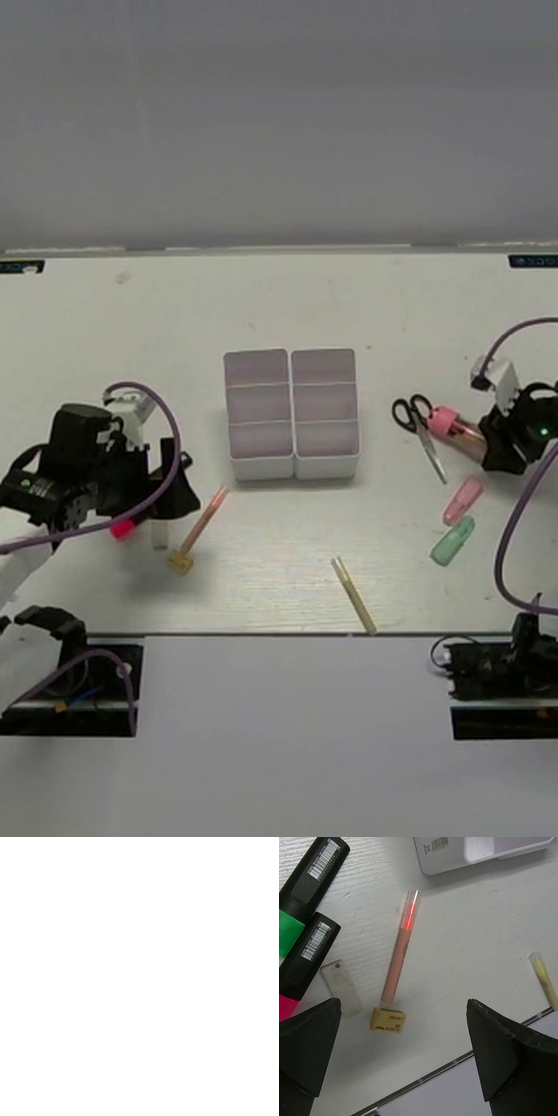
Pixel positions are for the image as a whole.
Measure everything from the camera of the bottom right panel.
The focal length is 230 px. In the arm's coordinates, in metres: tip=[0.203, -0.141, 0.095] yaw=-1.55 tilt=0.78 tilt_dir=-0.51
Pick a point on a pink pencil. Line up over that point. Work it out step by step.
Pink pencil: at (400, 948)
Spot straight below the gripper: (367, 977)
Error right in the image ≈ 0.033 m
Error up in the image ≈ 0.028 m
Image right, in the arm's axes = (cos(yaw), sin(yaw)) = (cos(-1.55), sin(-1.55)) = (0.021, -1.000)
Image up, in the arm's axes = (-sin(yaw), cos(yaw)) = (1.000, 0.021)
Move = error right × image right + error up × image up = 0.033 × (0.021, -1.000) + 0.028 × (1.000, 0.021) = (0.029, -0.032) m
Target = tip + move = (0.203, -0.141) + (0.029, -0.032) = (0.232, -0.173) m
Distance to move = √(0.029² + (-0.032)²) = 0.043 m
Lined up before moving (within 0.02 m)? 0.043 ≥ 0.02, so no
